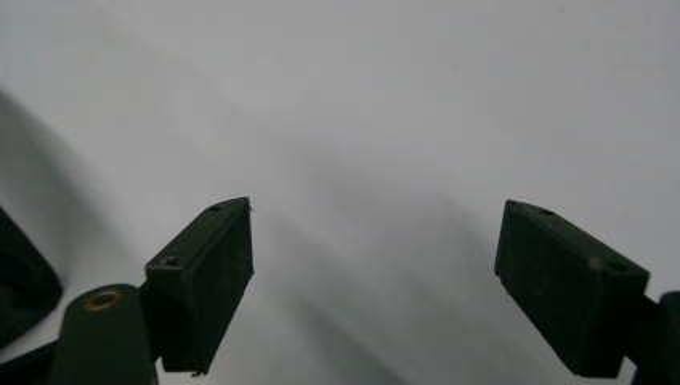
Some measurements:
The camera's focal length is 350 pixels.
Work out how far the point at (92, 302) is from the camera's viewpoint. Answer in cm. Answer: 6.1 centimetres.
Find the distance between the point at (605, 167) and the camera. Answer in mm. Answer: 151 millimetres.
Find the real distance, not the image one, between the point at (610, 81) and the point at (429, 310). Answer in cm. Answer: 14.9 centimetres.
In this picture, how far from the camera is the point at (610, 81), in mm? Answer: 172 millimetres.
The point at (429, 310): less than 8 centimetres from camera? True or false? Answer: False.
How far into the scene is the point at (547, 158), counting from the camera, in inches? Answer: 6.0 inches.
